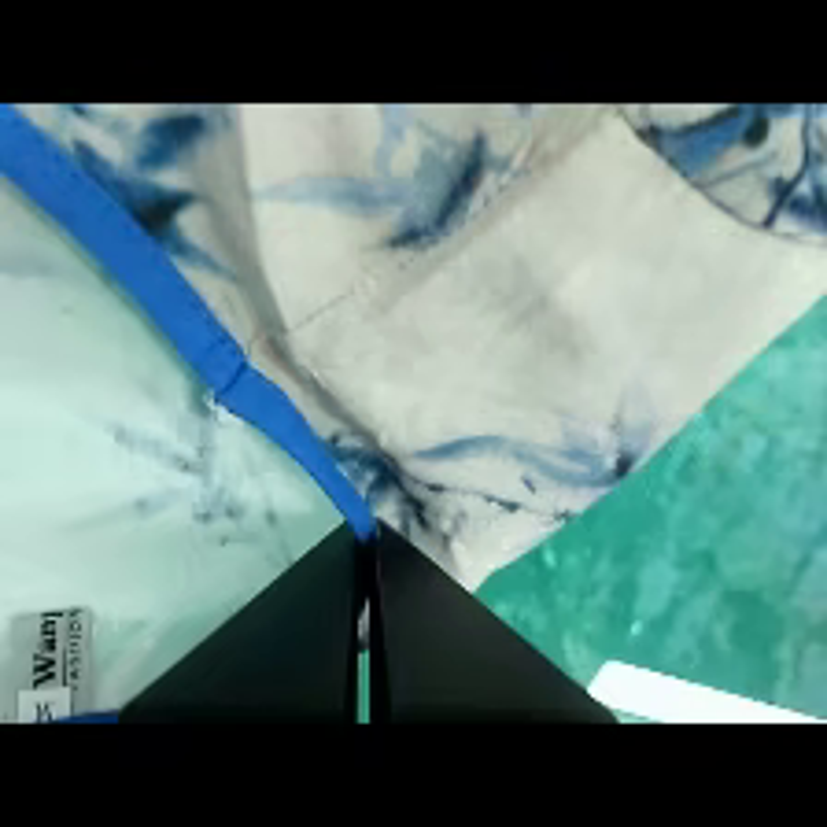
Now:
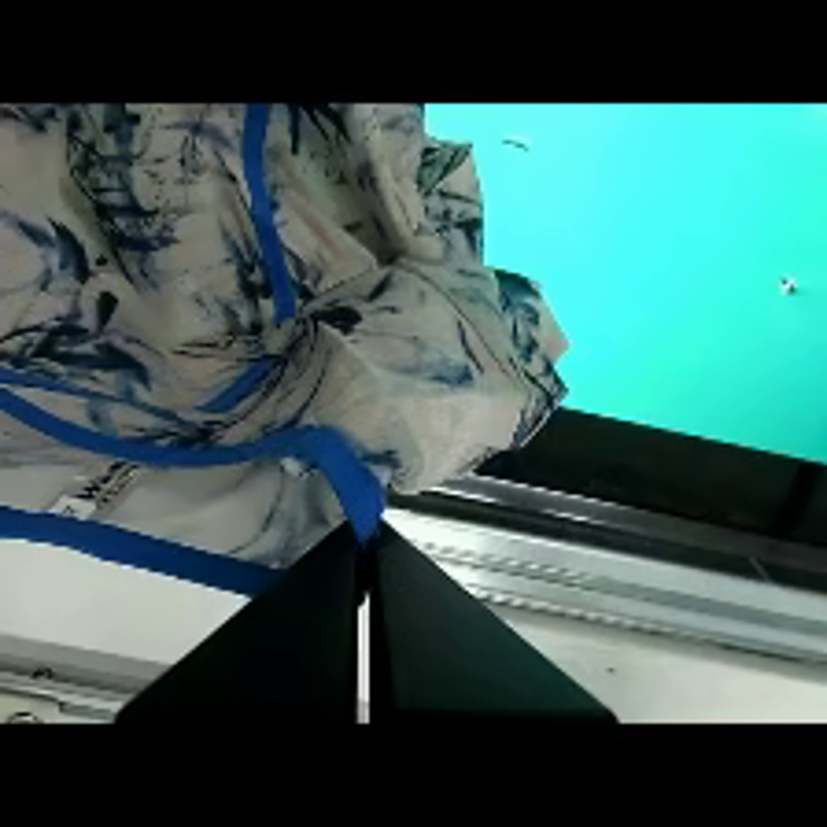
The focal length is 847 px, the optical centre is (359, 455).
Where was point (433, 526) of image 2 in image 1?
out of view
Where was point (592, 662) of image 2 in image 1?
out of view
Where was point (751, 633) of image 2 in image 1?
out of view
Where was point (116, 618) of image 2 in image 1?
out of view
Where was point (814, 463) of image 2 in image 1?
out of view
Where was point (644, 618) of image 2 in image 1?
out of view
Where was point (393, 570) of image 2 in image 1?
on the gripper
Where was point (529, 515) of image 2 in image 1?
out of view
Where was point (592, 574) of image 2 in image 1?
out of view
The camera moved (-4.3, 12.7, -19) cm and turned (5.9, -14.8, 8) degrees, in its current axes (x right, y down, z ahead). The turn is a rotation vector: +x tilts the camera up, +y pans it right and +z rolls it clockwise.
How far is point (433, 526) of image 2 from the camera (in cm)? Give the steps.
Same point in image 1: out of view, so can't triangulate
Estimated depth ≈ 40.2 cm
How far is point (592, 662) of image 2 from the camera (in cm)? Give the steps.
Same point in image 1: out of view, so can't triangulate
Estimated depth ≈ 42.3 cm
